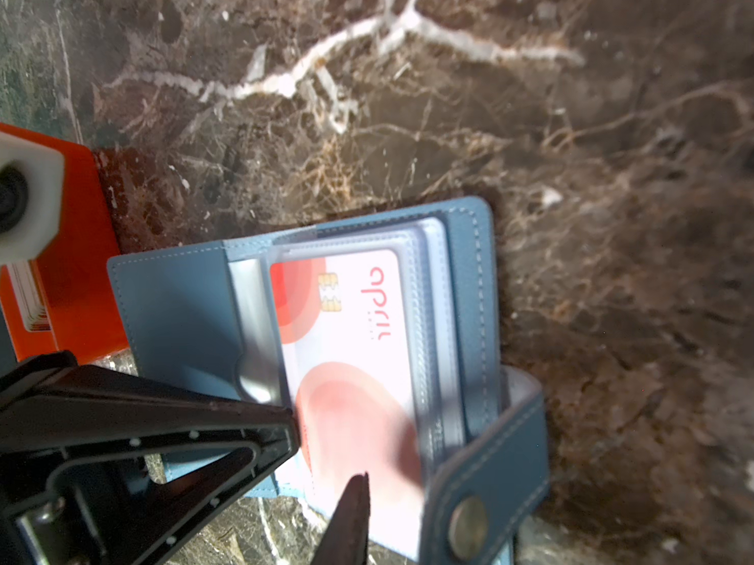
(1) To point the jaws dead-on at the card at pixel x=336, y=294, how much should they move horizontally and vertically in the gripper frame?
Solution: left: 1.7 centimeters, then up: 4.1 centimeters
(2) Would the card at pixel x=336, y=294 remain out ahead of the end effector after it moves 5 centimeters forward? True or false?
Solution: false
